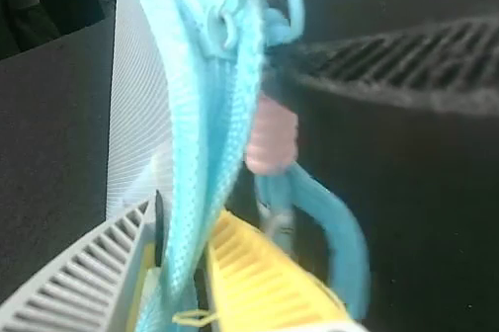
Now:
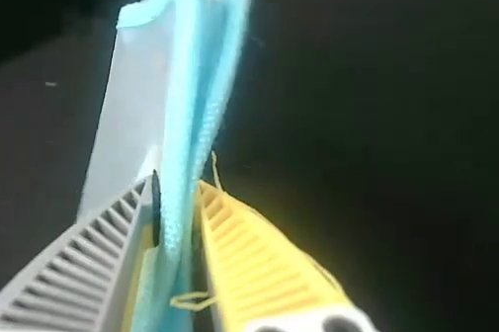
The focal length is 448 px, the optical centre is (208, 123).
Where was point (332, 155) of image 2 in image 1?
hidden
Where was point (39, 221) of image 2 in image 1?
out of view
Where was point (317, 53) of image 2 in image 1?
hidden
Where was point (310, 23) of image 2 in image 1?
hidden
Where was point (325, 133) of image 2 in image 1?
hidden
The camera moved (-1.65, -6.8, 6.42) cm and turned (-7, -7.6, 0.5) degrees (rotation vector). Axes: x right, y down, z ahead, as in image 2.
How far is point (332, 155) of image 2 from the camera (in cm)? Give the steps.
Same point in image 1: hidden, so can't triangulate
Estimated depth ≈ 28.6 cm
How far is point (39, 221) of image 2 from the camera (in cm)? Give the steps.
Same point in image 1: out of view, so can't triangulate
Estimated depth ≈ 31.8 cm
